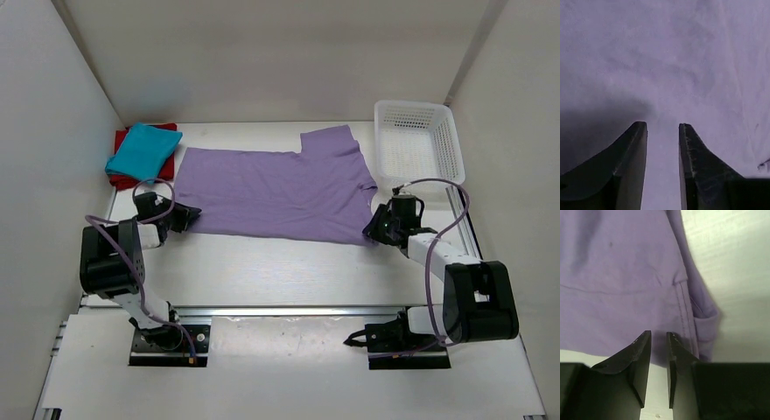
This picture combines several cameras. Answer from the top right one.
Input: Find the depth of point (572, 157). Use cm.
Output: 13.5
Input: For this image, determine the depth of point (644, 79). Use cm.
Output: 15.4
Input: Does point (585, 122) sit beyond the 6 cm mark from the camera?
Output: Yes.
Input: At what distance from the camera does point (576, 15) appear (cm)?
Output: 10.9
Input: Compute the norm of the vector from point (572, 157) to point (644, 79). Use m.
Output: 0.049
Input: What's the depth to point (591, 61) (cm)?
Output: 12.3
